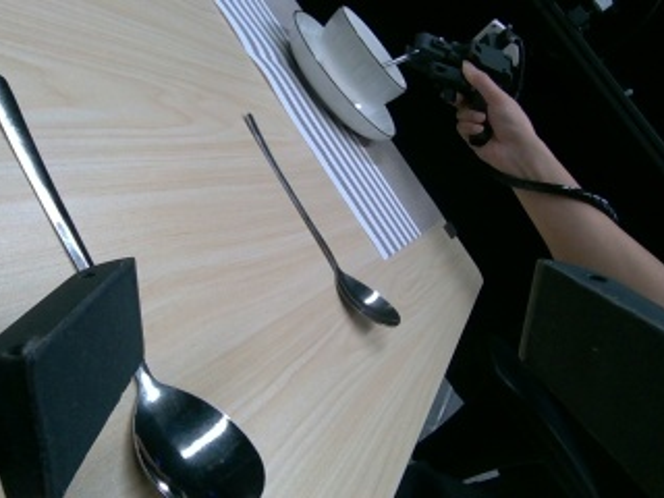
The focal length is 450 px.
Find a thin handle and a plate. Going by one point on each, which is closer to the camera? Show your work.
Thin handle: at (1, 96), depth ≈ 17.3 cm
Plate: at (357, 119), depth ≈ 47.5 cm
Comparison: 17.3 < 47.5
Answer: thin handle
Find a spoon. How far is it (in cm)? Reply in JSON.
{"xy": [200, 459], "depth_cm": 14.2}
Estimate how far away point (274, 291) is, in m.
0.243
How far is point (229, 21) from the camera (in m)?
0.415
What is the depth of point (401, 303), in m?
0.361
